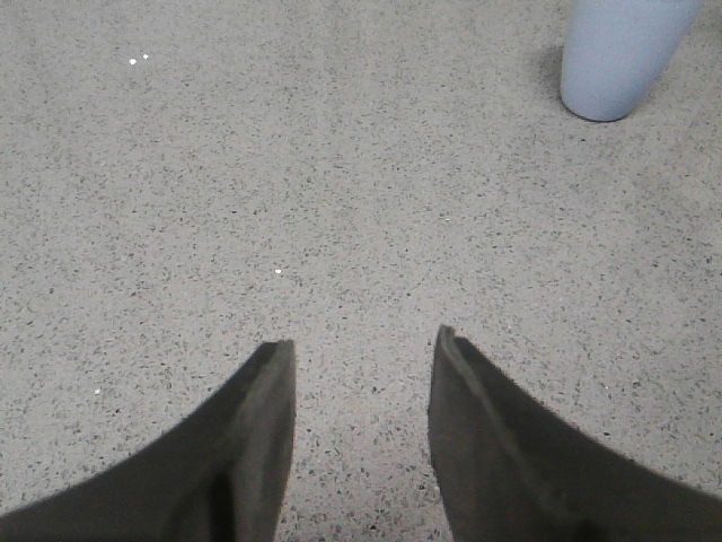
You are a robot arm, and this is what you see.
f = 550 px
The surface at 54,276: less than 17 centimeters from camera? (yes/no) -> No
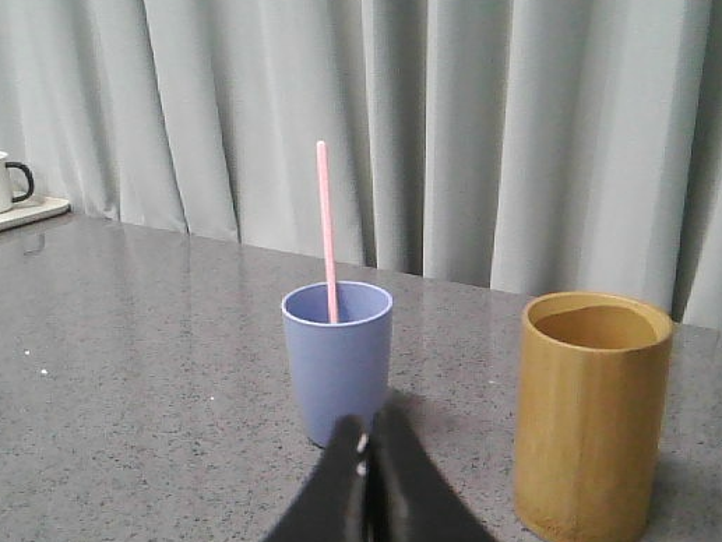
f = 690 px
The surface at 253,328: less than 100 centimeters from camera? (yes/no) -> Yes
